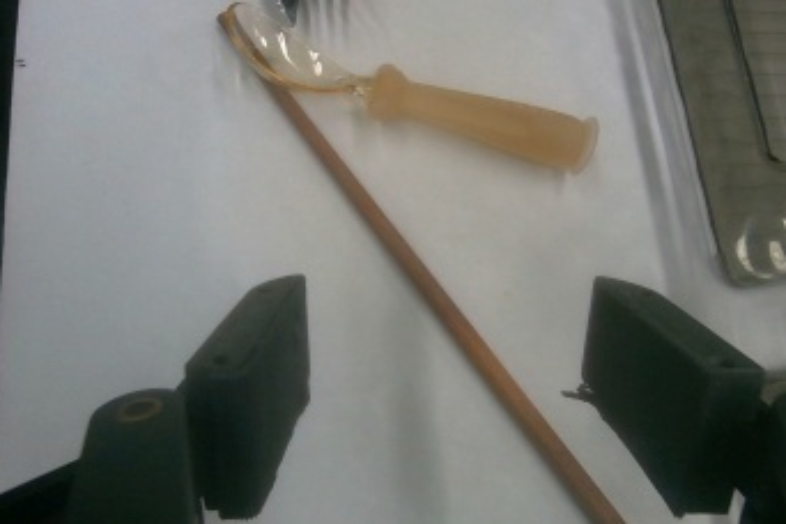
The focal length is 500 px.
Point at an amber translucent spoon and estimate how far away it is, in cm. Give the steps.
Pixel: (532, 132)
Opposite edges: (228, 34), (590, 153)
Size in pixels = √((590 − 228)² + (153 − 34)²) = 381 px
Physical size ≈ 13.5 cm
Depth = focal length × physical size / size in pixels = 500 × 13.5 / 381 = 17.7 cm
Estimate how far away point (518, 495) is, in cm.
16.1
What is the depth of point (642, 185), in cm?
19.3
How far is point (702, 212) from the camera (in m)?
0.195
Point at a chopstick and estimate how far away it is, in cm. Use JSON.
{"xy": [561, 463], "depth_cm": 16.4}
